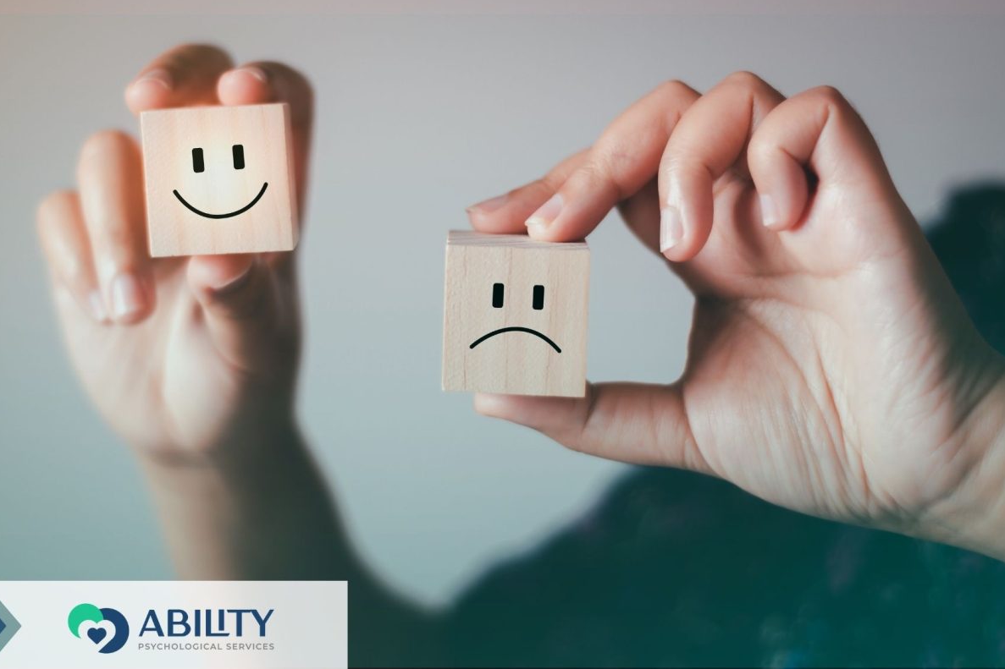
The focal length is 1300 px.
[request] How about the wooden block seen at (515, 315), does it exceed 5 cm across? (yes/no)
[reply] no
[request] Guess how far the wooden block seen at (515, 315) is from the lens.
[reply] approx. 32.2 cm
